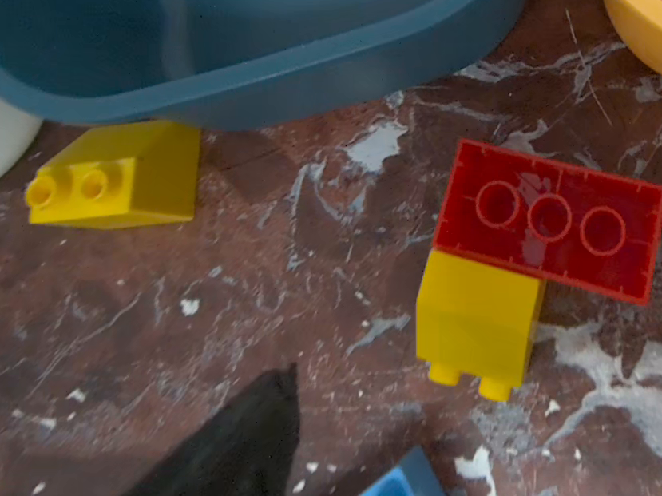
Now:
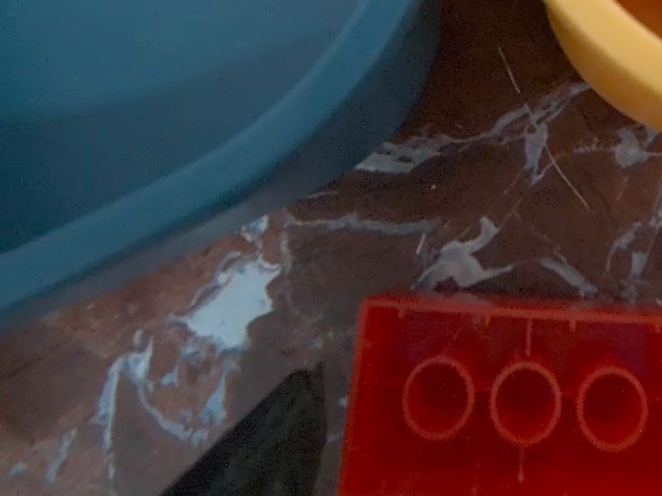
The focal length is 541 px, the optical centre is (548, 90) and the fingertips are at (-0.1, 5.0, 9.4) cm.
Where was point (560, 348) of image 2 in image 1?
[576, 190]
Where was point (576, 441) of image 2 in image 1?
[577, 244]
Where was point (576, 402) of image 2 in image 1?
[581, 223]
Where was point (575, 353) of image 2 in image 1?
[585, 194]
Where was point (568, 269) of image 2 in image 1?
[591, 162]
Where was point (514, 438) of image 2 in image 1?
[540, 235]
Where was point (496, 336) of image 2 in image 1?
[538, 175]
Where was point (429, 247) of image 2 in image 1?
[502, 131]
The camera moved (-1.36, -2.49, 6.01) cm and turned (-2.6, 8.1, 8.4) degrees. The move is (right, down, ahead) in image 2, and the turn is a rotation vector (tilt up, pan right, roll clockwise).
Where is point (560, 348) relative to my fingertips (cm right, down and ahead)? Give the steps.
In image 1: (576, 190)
Lens distortion: small
Corrected for the turn = (576, 190) rotated by (2.6, -8.1, -8.4) degrees = (512, 165)
Parallax in y = 165 - 348 = -183 px
Pixels from centre = 165 - 90 = 75 px
Depth = (focal length * move down - pixels from centre * move ahead) / parallax = (541 * (-2.49) - 75 * 6.01) / (-183) = (-1347.09 - 450.75) / (-183) = -1797.84 / (-183) = 9.8 cm
Right of the camera ≈ 0.2 cm
Down from the camera ≈ 4.4 cm
Offset = (right, down, depth) - fingertips = (0.2, 4.4, 9.8) - (-0.1, 5.0, 9.4) = (0.3, -0.6, 0.4) cm
Would closing now pinch that exact spot? maybe
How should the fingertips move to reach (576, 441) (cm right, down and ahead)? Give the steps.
In image 1: (577, 244)
Lens distortion: small
Corrected for the turn = (577, 244) rotated by (2.6, -8.1, -8.4) degrees = (521, 218)
Parallax in y = 218 - 441 = -223 px
Pixels from centre = 218 - 90 = 128 px
Depth = (focal length * move down - pixels from centre * move ahead) / parallax = (541 * (-2.49) - 128 * 6.01) / (-223) = (-1347.09 - 769.28) / (-223) = -2116.37 / (-223) = 9.5 cm
Right of the camera ≈ 0.5 cm
Down from the camera ≈ 5.8 cm
Offset = (right, down, depth) - fingertips = (0.5, 5.8, 9.5) - (-0.1, 5.0, 9.4) = (0.6, 0.8, 0.1) cm
Would closing now pinch that exact spot? yes
